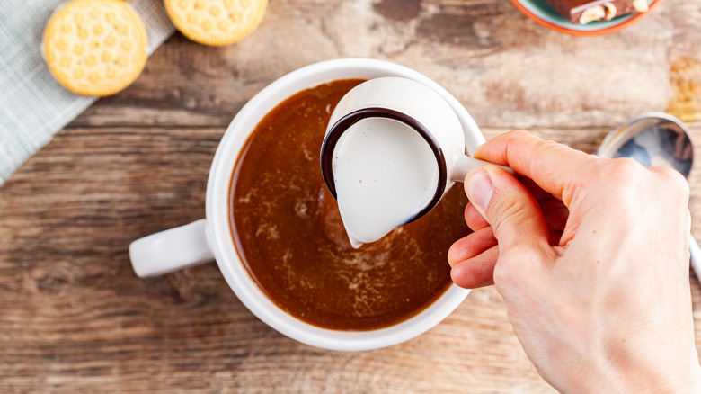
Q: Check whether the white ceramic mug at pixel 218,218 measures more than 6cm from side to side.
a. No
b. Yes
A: b
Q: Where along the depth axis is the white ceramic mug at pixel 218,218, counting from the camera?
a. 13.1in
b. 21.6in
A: a
